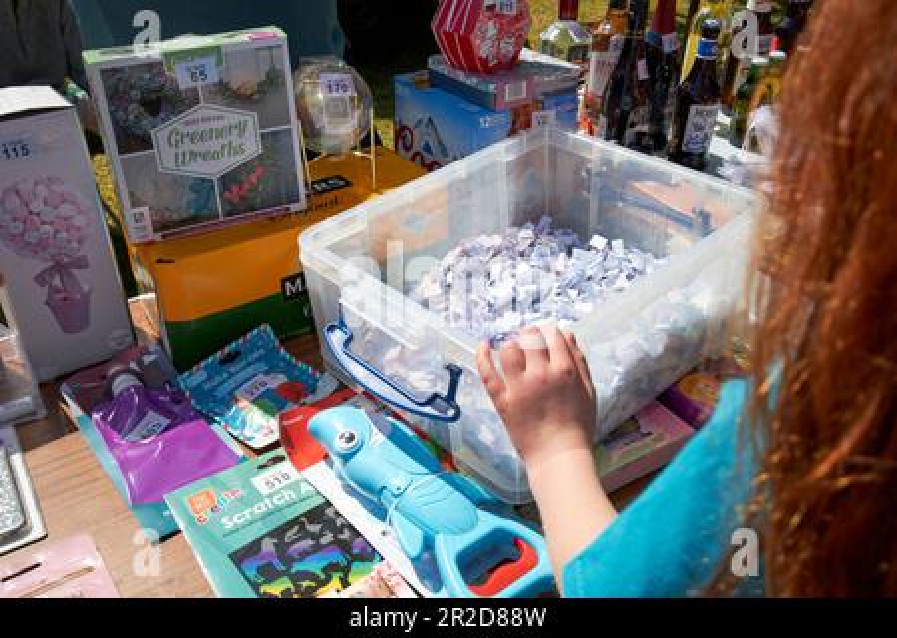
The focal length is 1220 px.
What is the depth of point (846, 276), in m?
0.849
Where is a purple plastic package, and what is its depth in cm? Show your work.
Pixel: (148, 425)
Opposite edges: (96, 367), (198, 479)
Apparent size = sqrt((198 - 96)**2 + (479 - 367)**2) = 151 px
Actual size ~ 15.8 cm
Distance = focal length * actual size / apparent size = 1220 * 15.8 / 151 = 127.7 cm
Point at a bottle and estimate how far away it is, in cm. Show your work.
Pixel: (696, 102)
Opposite edges: (686, 164), (712, 18)
Apparent size = sqrt((712 - 686)**2 + (164 - 18)**2) = 148 px
Actual size ~ 20.5 cm
Distance = focal length * actual size / apparent size = 1220 * 20.5 / 148 = 169.0 cm
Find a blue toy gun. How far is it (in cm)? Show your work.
Pixel: (435, 509)
Opposite edges: (317, 413), (549, 593)
Apparent size = sqrt((549 - 317)**2 + (593 - 413)**2) = 294 px
Actual size ~ 27.6 cm
Distance = focal length * actual size / apparent size = 1220 * 27.6 / 294 = 114.5 cm
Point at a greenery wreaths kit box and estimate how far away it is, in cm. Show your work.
Pixel: (200, 130)
Opposite edges: (84, 60), (303, 194)
Apparent size = sqrt((303 - 84)**2 + (194 - 60)**2) = 257 px
Actual size ~ 28.6 cm
Distance = focal length * actual size / apparent size = 1220 * 28.6 / 257 = 135.8 cm
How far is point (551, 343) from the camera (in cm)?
115.4
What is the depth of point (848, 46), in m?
0.842
